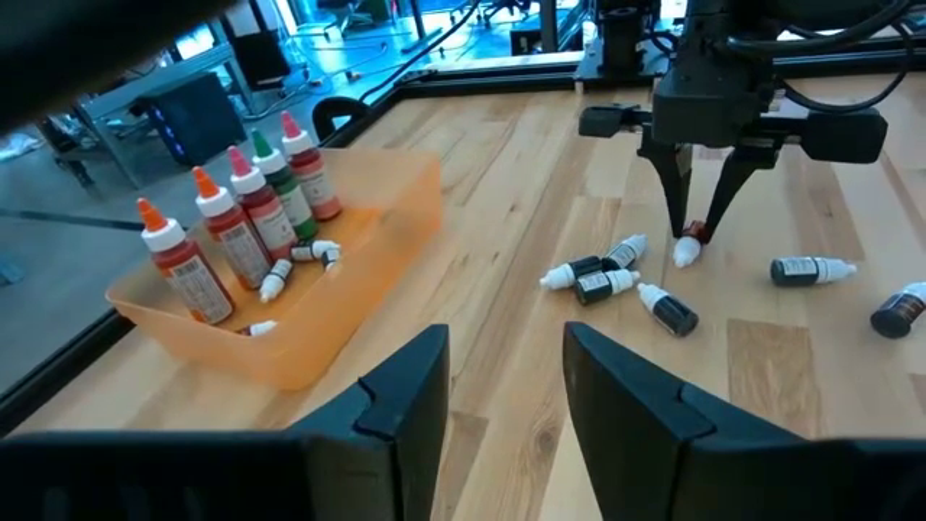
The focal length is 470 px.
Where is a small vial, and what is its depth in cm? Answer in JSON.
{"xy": [673, 313], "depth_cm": 31.0}
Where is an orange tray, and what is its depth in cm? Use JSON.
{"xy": [387, 181], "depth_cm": 49.4}
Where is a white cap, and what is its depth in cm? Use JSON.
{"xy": [165, 238], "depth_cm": 36.2}
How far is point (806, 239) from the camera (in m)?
0.360
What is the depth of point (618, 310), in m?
0.340
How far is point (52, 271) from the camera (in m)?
2.361
